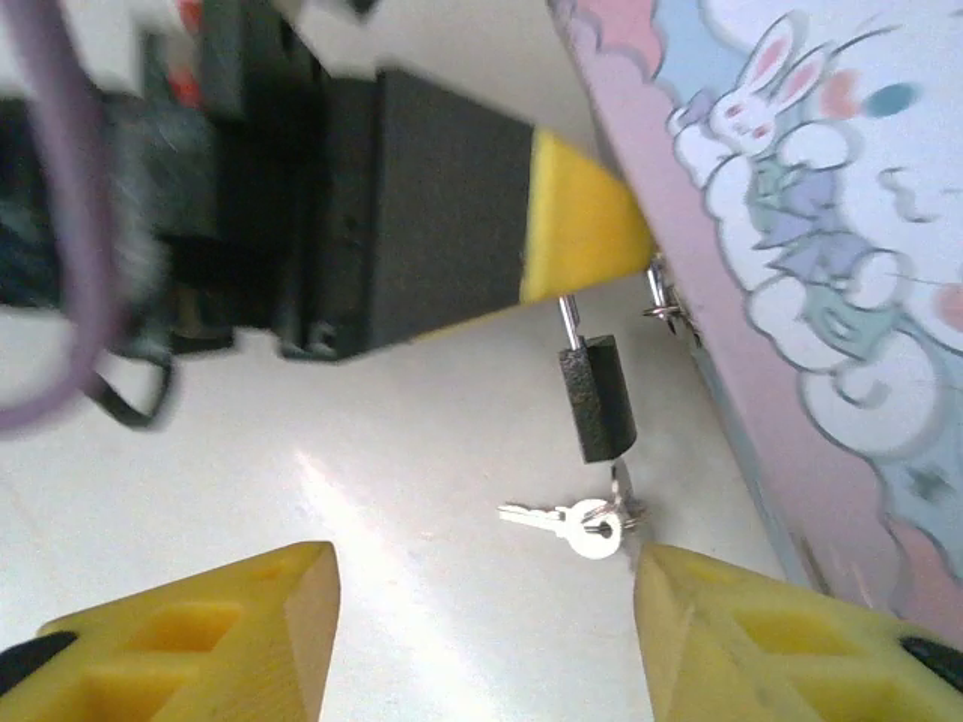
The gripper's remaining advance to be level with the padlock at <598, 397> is 2.4 in.
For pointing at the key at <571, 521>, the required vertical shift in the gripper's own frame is down.
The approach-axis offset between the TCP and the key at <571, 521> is 2.9 in.
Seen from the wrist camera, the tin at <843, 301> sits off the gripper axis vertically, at 1.5 in up.
